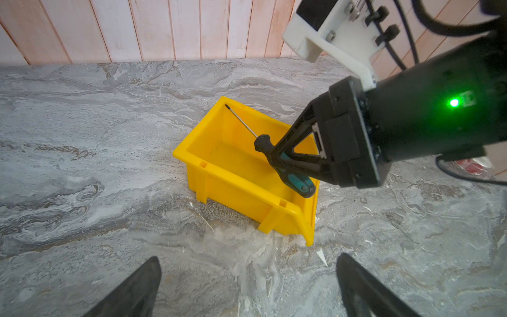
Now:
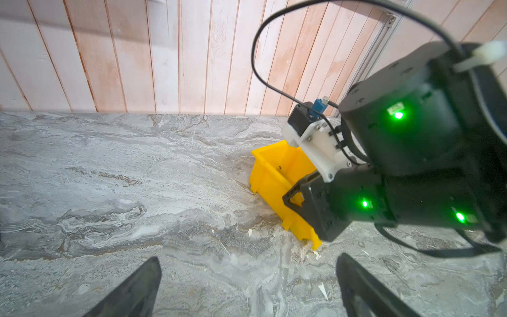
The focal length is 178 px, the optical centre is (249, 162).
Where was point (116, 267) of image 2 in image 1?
[68, 262]
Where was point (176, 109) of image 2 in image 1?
[137, 55]
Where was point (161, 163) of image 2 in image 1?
[120, 126]
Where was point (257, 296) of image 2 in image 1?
[247, 273]
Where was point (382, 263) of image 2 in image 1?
[385, 218]
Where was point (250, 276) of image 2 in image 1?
[238, 252]
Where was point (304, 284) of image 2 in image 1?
[301, 252]
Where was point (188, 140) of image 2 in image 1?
[155, 94]
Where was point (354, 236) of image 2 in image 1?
[355, 192]
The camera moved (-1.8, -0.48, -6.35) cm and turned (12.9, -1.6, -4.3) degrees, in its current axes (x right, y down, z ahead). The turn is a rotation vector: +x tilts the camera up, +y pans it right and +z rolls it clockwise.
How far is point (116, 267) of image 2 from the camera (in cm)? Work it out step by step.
Same point in image 1: (68, 262)
Lens distortion: small, but non-square pixels can throw off triangulation
Depth ≈ 22.4 cm
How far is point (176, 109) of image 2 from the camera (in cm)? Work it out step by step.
Same point in image 1: (137, 55)
Lens distortion: small, but non-square pixels can throw off triangulation
Depth ≈ 54.2 cm
